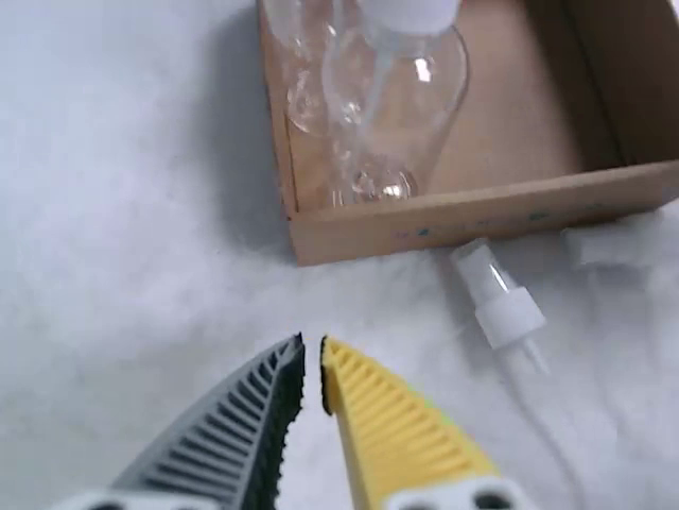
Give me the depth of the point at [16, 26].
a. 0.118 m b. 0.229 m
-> b
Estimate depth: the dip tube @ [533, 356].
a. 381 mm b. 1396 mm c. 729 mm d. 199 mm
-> d
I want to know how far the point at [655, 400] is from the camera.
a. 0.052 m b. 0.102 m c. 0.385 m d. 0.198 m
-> d
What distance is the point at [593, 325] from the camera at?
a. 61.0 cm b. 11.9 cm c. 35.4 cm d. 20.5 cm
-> d
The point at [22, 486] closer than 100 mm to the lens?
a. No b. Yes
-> a
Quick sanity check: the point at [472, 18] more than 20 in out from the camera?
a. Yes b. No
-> b
